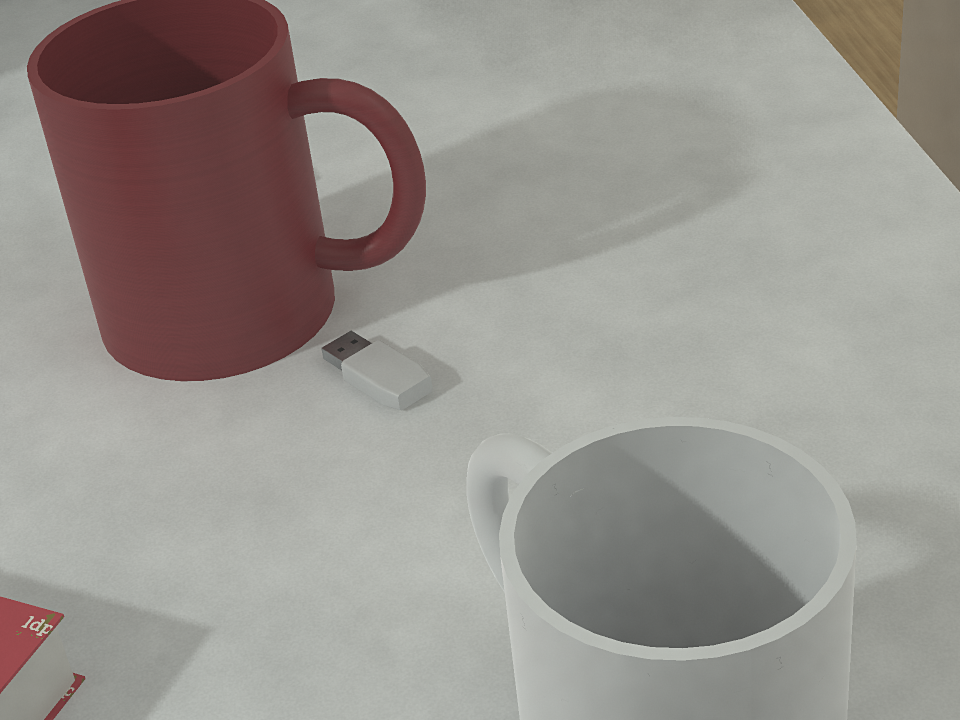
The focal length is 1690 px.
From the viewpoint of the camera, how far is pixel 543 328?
0.525 metres

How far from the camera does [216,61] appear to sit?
1.754 ft

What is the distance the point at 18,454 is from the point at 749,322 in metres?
0.223

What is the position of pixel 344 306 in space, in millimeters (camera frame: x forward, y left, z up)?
(545, 44, 17)

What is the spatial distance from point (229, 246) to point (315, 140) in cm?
14.9

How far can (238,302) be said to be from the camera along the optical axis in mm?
506

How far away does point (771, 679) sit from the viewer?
31.4 cm

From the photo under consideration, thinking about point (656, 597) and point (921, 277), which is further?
point (921, 277)

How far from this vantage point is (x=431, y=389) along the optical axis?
0.503 metres

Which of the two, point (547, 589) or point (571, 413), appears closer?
point (547, 589)

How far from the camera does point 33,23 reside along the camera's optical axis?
0.743m

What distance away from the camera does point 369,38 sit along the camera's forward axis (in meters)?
0.700

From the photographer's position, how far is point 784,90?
0.631 metres

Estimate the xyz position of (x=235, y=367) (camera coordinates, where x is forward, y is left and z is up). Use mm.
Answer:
(519, 75, -2)

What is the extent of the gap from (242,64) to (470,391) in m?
0.128

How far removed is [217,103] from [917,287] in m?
0.221

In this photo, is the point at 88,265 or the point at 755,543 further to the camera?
the point at 88,265
